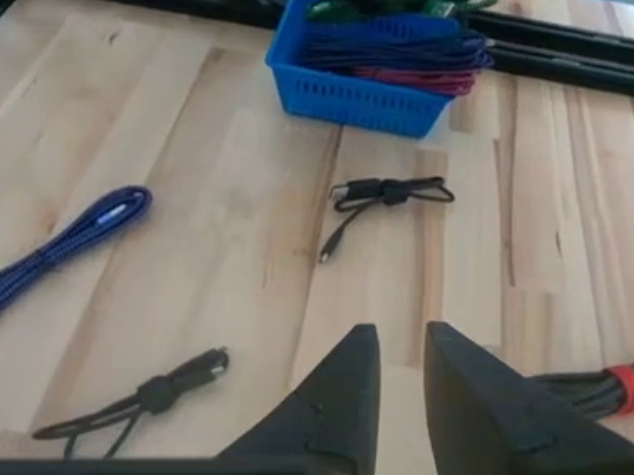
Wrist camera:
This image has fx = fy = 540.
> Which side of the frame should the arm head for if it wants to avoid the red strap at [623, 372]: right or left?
left
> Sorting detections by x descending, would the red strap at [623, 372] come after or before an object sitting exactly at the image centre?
before
